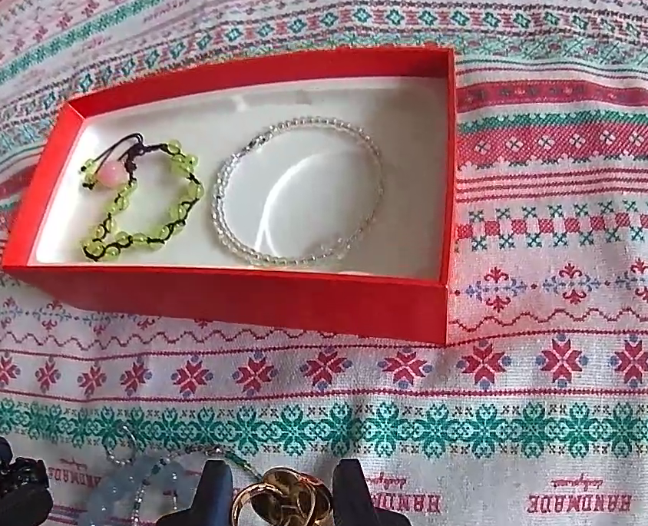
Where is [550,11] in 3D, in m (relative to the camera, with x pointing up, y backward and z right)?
(0.157, -0.233, 0.136)

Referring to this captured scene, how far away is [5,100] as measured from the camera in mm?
319

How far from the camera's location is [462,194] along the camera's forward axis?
0.660 feet

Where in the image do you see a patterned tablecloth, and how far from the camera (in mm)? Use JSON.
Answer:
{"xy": [606, 451], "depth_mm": 138}

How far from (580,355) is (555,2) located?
0.220 m

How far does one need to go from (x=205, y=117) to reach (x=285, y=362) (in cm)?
11.2

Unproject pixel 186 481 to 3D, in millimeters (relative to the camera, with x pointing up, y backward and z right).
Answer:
(-87, -171, -56)

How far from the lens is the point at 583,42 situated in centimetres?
21.6

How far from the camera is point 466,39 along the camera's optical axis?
0.229m

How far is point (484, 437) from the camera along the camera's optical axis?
0.153 m

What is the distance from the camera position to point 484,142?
0.677 ft

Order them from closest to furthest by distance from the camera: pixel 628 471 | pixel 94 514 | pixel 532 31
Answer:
1. pixel 628 471
2. pixel 94 514
3. pixel 532 31

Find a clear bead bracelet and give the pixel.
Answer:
[299,191]

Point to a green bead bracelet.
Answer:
(145,210)

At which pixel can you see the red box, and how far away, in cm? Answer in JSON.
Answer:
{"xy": [239, 297], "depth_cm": 16.2}

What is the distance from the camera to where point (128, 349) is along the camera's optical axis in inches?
8.06

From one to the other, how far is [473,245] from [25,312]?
0.227 m

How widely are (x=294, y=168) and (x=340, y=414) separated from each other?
94mm

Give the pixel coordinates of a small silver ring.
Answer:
[116,451]

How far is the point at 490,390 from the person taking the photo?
157mm

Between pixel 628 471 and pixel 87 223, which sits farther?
pixel 87 223
